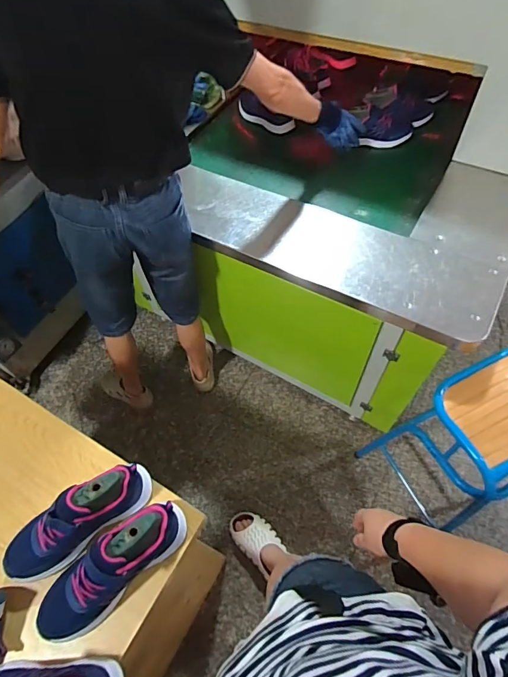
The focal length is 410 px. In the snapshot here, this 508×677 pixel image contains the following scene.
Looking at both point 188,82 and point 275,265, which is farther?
point 275,265

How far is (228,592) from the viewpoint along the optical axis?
1.260 m

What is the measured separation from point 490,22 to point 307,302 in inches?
35.28

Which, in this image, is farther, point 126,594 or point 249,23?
point 249,23

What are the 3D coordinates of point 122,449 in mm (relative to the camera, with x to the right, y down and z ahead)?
(-489, 414, 1502)

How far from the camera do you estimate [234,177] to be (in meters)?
1.230

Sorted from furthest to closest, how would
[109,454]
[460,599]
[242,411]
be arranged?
[242,411]
[109,454]
[460,599]

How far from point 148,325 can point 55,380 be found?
1.463 ft

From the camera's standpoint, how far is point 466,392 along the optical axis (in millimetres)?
970

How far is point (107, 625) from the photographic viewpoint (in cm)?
60.9

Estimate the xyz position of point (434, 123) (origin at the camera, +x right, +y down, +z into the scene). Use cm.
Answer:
(60.9, -72.6, 137.9)

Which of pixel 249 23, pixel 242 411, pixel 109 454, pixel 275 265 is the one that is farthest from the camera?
pixel 242 411

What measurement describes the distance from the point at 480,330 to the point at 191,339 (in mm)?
868

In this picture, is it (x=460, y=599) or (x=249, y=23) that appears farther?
(x=249, y=23)

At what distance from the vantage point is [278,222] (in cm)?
111.7

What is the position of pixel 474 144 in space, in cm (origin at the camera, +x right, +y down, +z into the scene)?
(62.2, -54.8, 115.9)

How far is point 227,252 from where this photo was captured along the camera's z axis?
1.093 m

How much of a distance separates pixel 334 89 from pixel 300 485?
152.3cm

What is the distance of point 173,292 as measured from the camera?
117.6 cm

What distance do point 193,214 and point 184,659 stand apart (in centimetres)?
126.9

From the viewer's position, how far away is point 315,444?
4.926ft

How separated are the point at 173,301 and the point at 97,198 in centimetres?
41.0

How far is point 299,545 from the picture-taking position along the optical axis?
1319 mm
